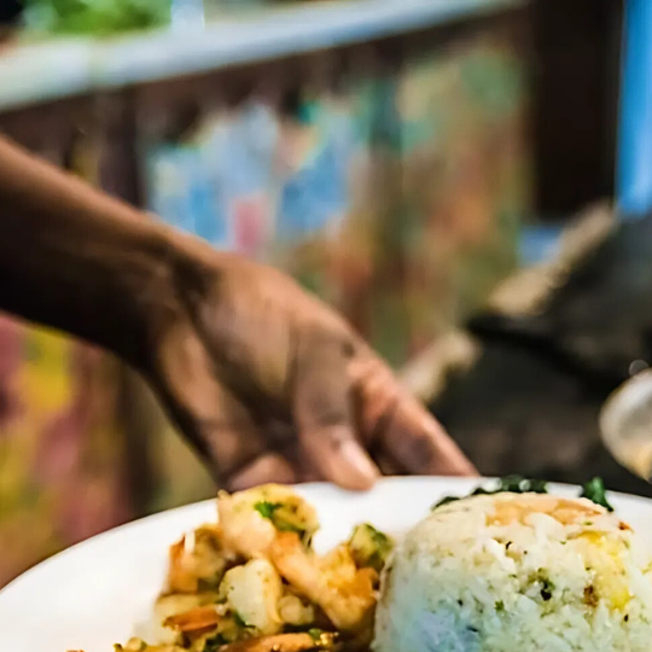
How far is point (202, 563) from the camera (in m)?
0.60
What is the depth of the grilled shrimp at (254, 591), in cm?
57.2
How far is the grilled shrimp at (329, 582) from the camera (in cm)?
58.5
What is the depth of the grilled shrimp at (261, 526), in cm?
60.3
